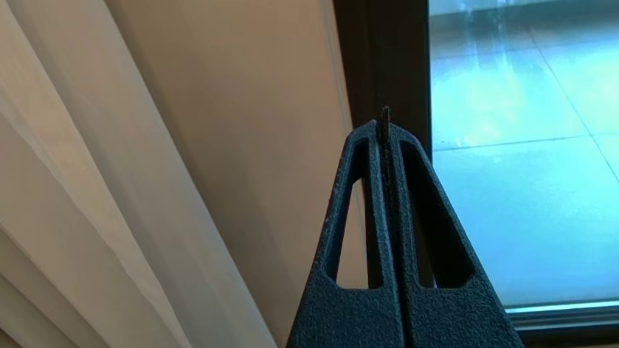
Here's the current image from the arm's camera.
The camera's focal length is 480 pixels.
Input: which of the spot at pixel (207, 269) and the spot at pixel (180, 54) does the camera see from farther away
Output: Measured from the camera, the farther of the spot at pixel (207, 269) and the spot at pixel (180, 54) is the spot at pixel (207, 269).
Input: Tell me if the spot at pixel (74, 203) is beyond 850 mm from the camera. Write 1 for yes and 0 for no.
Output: 0
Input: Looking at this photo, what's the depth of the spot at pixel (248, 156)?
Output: The depth of the spot at pixel (248, 156) is 499 mm.
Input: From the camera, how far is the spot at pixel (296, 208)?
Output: In this image, the depth of the spot at pixel (296, 208) is roughly 553 mm.
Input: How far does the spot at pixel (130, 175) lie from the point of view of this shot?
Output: From the look of it, the spot at pixel (130, 175) is 405 mm from the camera.
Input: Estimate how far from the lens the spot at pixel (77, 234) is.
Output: The spot at pixel (77, 234) appears at a camera distance of 406 mm.
